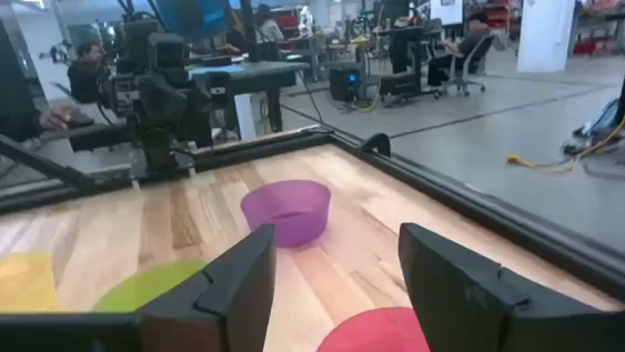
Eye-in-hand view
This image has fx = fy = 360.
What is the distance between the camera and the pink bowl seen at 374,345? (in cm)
28.6 centimetres
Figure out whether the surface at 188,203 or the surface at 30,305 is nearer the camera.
the surface at 30,305
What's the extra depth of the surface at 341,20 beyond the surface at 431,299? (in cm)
399.6 centimetres
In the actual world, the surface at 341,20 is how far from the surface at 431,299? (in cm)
439.2 centimetres
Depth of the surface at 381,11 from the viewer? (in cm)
403.1 centimetres
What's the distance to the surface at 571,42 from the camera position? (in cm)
428.8 centimetres
